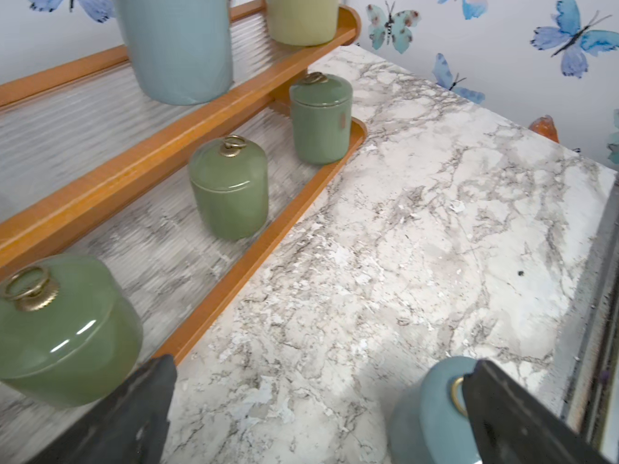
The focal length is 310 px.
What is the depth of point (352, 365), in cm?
27.7
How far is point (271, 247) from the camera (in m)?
0.324
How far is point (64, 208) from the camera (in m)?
0.163
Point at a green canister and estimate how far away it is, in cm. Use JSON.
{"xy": [228, 164], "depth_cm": 28.5}
